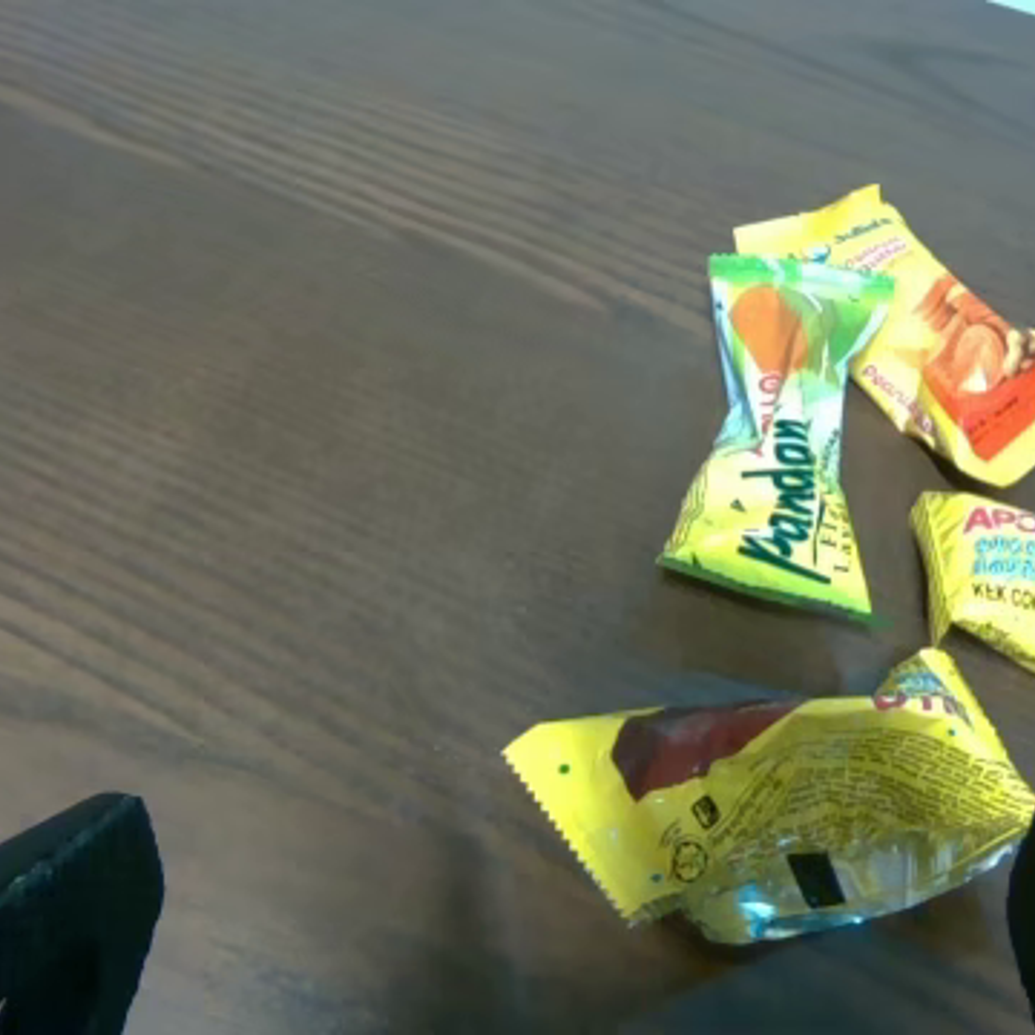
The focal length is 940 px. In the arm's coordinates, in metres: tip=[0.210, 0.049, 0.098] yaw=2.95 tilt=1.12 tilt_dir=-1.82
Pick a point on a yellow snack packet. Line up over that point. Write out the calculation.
Yellow snack packet: pixel (780, 817)
Spot straight below the gripper: (494, 1032)
Gap right in the image ≈ 0.052 m
Gap up in the image ≈ 0.033 m
Image right, in the arm's axes = (cos(yaw), sin(yaw)) = (cos(2.95), sin(2.95)) = (-0.982, 0.190)
Image up, in the arm's axes = (-sin(yaw), cos(yaw)) = (-0.190, -0.982)
Move = gap right * image right + gap up * image up = 0.052 * (-0.982, 0.190) + 0.033 * (-0.190, -0.982) = (-0.057, -0.023) m
Goal = tip + move = (0.210, 0.049) + (-0.057, -0.023) = (0.153, 0.026) m
Distance to move = sqrt((-0.057)^2 + (-0.023)^2) = 0.061 m
Lined up before the move (within 0.02 m)? 0.061 >= 0.02, so no
